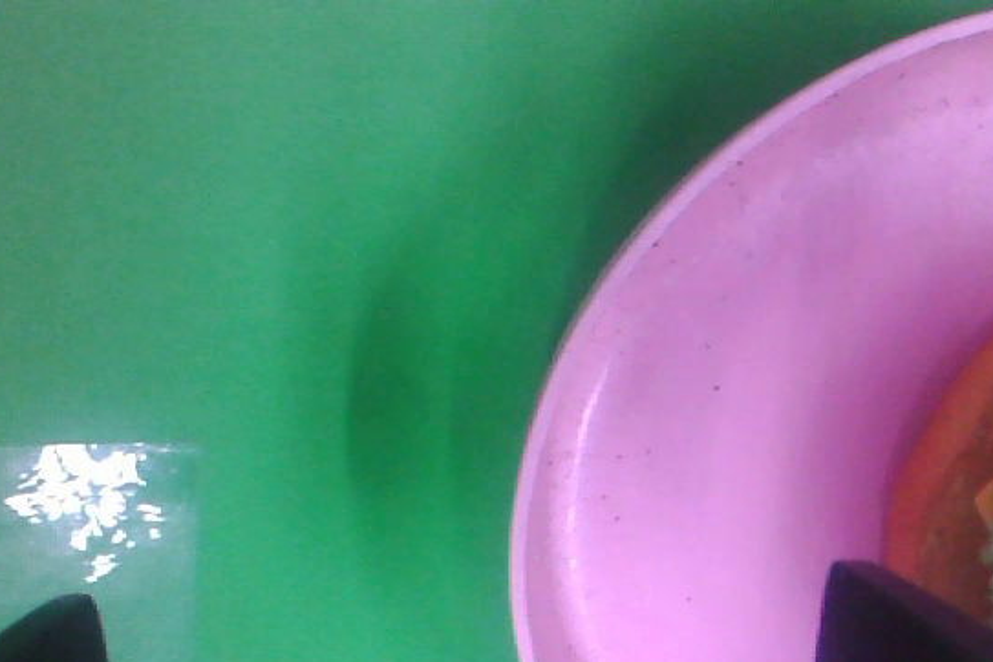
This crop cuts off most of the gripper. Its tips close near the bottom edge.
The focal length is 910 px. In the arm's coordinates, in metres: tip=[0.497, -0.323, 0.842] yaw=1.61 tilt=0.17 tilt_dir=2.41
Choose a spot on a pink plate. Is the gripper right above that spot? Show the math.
Pink plate: at (750, 370)
Spot straight below the gripper: (394, 464)
Gap right in the picture ≈ 0.074 m
Gap up in the picture ≈ 0.021 m
Picture right, in the arm's axes = (cos(yaw), sin(yaw)) = (cos(1.61), sin(1.61)) = (-0.039, 0.999)
Picture up, in the arm's axes = (-sin(yaw), cos(yaw)) = (-0.999, -0.039)
Move = gap right × picture right + gap up × picture up = 0.074 × (-0.039, 0.999) + 0.021 × (-0.999, -0.039) = (-0.024, 0.073) m
Goal = tip + move = (0.497, -0.323) + (-0.024, 0.073) = (0.473, -0.250) m
Length of the move = √((-0.024)² + 0.073²) = 0.077 m
Lined up (within 0.02 m)? 0.077 ≥ 0.02, so no
